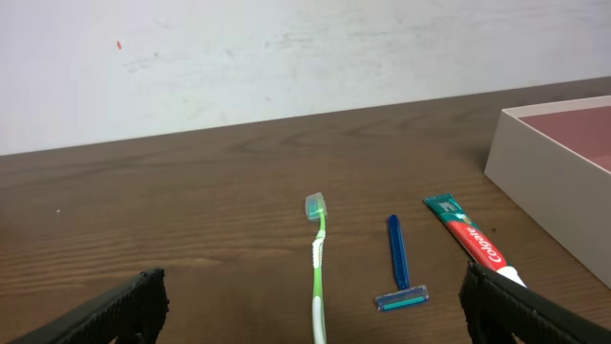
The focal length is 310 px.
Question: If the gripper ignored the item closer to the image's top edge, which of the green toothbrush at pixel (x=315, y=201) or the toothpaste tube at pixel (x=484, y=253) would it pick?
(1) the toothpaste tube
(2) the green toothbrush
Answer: 1

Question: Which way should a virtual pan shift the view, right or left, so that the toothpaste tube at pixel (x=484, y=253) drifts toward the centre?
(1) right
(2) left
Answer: 1

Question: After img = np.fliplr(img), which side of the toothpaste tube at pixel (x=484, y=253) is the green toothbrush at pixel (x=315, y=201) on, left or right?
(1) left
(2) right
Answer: 2

